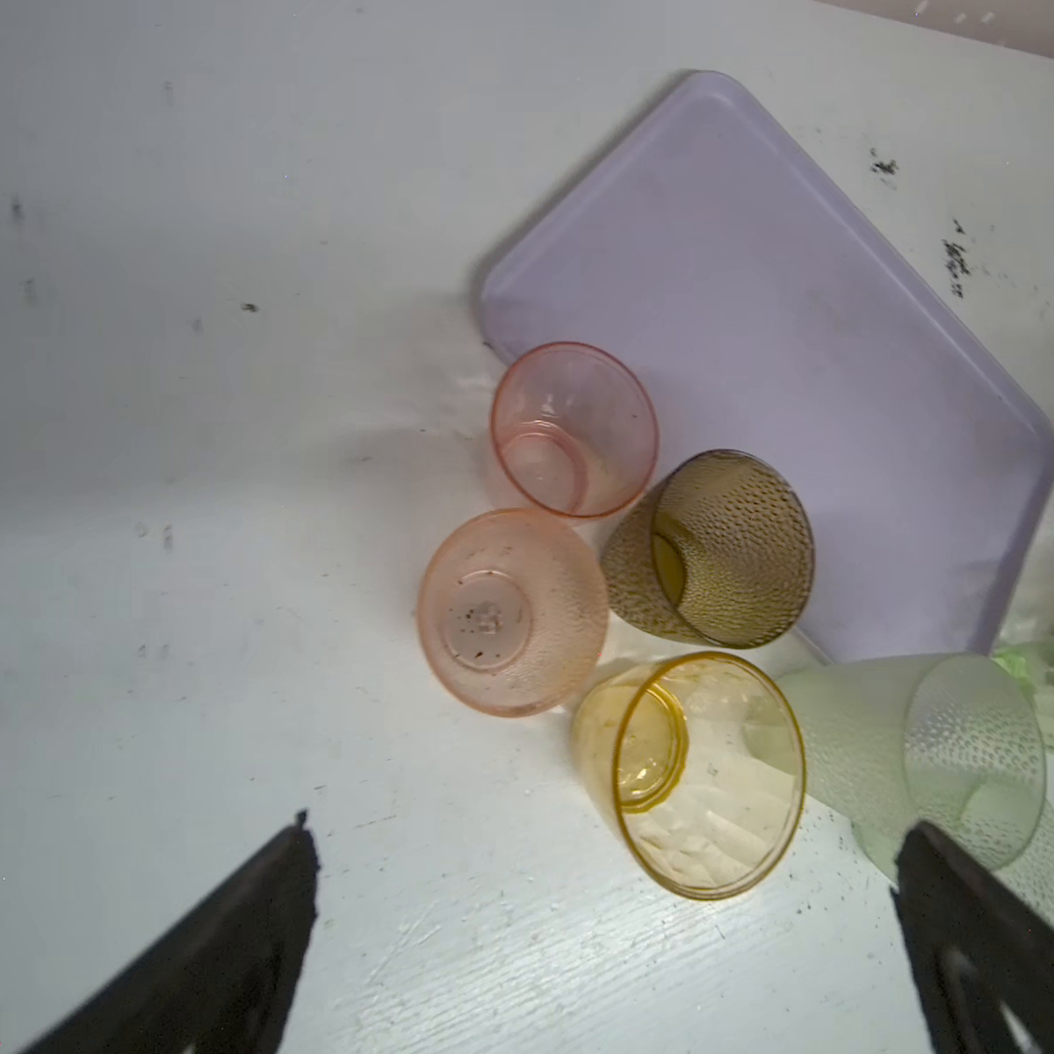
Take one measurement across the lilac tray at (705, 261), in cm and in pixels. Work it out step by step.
Real size: about 39.0 cm
Edges: (581, 181), (1004, 611)
Apparent size = sqrt((1004 - 581)^2 + (611 - 181)^2) = 603 px
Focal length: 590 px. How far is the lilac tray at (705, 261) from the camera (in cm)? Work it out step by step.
Depth = focal length * real size / apparent size = 590 * 39.0 / 603 = 38.2 cm
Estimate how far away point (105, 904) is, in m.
0.228
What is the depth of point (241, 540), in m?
0.268
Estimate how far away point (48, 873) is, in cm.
22.4
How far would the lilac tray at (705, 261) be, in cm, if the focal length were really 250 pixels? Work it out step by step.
Depth = focal length * real size / apparent size = 250 * 39.0 / 603 = 16.2 cm
